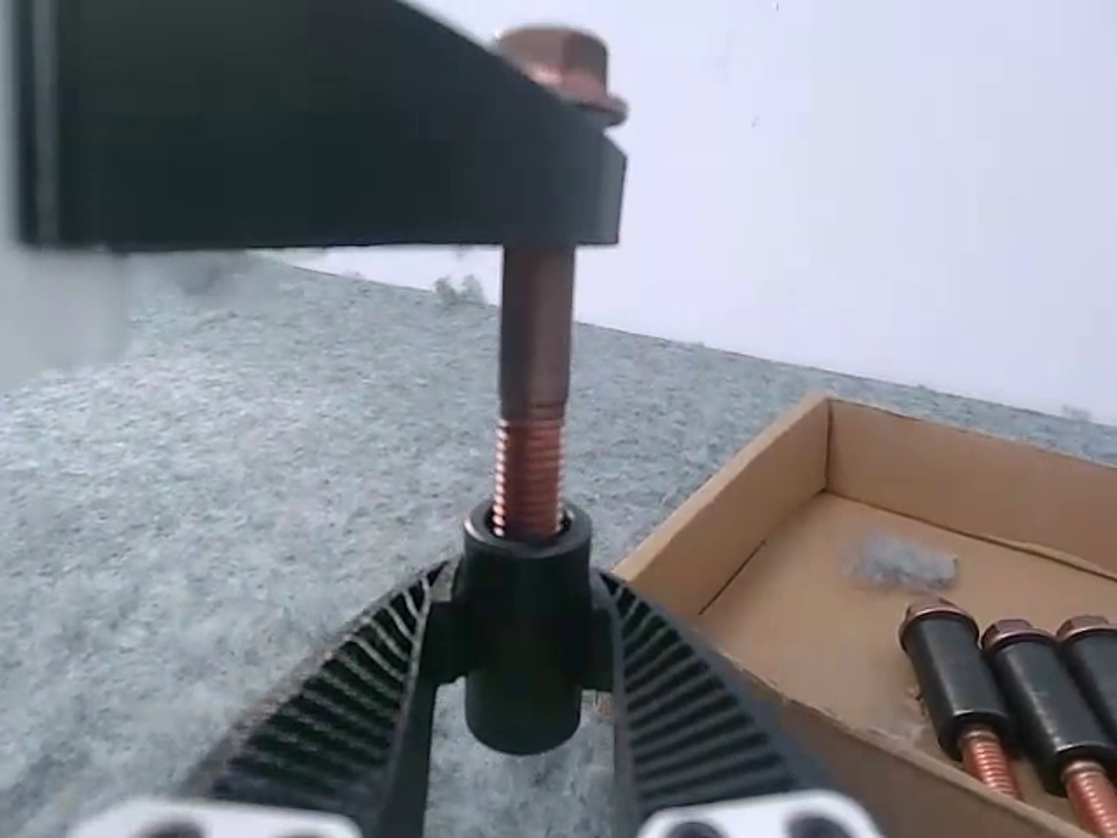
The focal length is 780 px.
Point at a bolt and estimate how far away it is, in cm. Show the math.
Position in the image: (964, 702)
Opposite edges: (928, 714), (997, 688)
Size in the image = √((997 − 928)² + (714 − 688)²) = 74 px
Real size ≈ 1.8 cm
Distance from the camera = focal length × real size / size in the image = 780 × 1.8 / 74 = 19.0 cm
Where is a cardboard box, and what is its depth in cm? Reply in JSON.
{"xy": [751, 559], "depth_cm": 26.8}
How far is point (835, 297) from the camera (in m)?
0.426
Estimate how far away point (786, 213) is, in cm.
42.2
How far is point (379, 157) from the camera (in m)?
0.058
